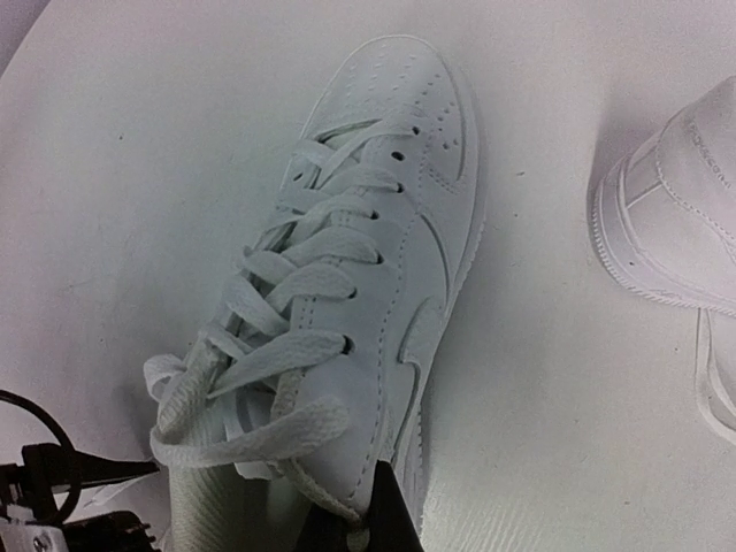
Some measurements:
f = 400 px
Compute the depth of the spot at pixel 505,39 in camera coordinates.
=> ~21.7 centimetres
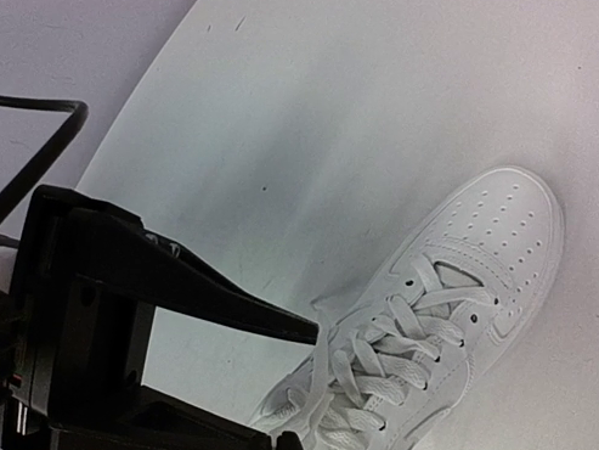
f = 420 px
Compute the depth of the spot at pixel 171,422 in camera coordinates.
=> ~14.5 centimetres
